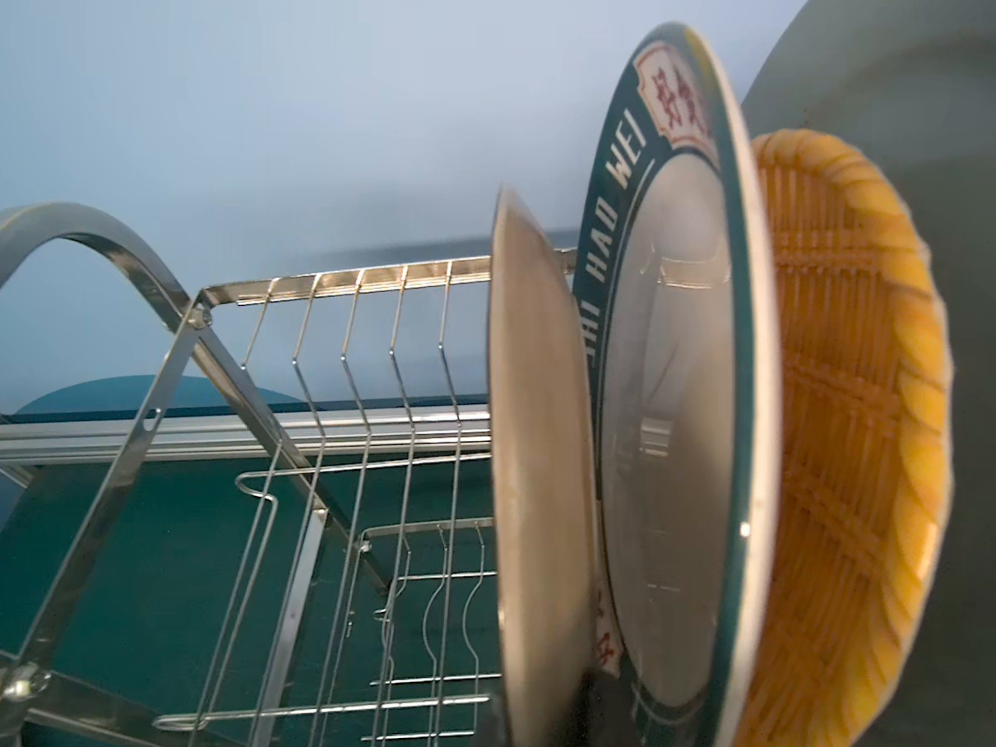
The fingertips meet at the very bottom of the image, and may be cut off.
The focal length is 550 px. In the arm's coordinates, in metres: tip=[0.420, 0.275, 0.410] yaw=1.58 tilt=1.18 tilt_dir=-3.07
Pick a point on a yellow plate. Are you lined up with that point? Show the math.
Yellow plate: at (851, 472)
Spot straight below the gripper: (526, 710)
Offset right in the picture: about 0.066 m
Offset up in the picture: about 0.039 m
Picture right, in the arm's axes = (cos(yaw), sin(yaw)) = (cos(1.58), sin(1.58)) = (-0.009, 1.000)
Picture up, in the arm's axes = (-sin(yaw), cos(yaw)) = (-1.000, -0.009)
Move = offset right * picture right + offset up * picture up = 0.066 * (-0.009, 1.000) + 0.039 * (-1.000, -0.009) = (-0.040, 0.066) m
Target = tip + move = (0.420, 0.275) + (-0.040, 0.066) = (0.380, 0.341) m
Length of the move = sqrt((-0.040)^2 + 0.066^2) = 0.077 m
Lined up (within 0.02 m)? 0.077 >= 0.02, so no
